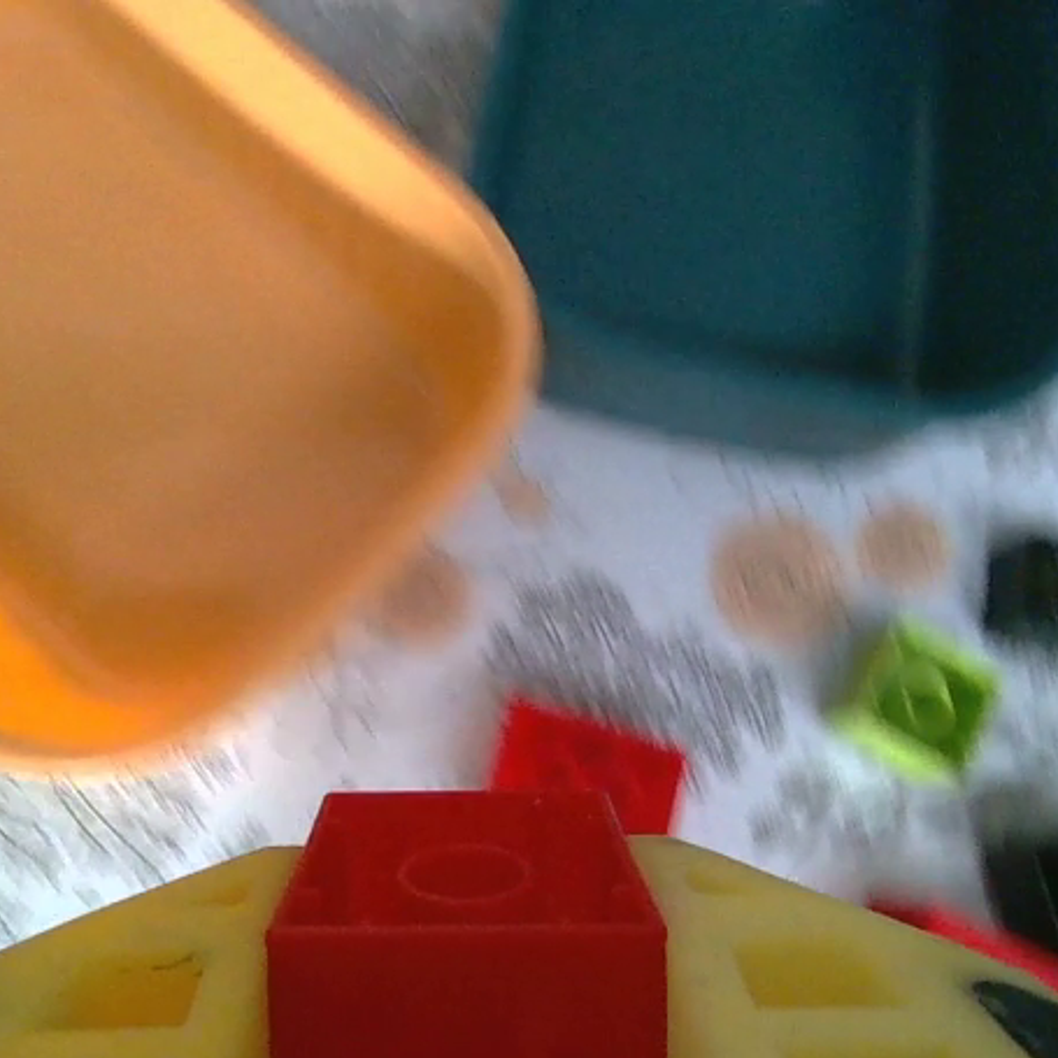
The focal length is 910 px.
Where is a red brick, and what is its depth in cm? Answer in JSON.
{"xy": [468, 933], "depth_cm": 6.3}
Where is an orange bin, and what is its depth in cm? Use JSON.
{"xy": [468, 305], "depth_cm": 21.6}
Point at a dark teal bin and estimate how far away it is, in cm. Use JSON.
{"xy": [794, 210], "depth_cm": 29.8}
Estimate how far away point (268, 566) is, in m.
0.250
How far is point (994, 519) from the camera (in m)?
0.278
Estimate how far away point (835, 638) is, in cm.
26.3
